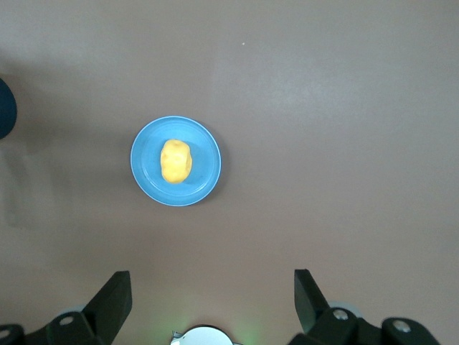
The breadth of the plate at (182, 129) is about 20 centimeters.
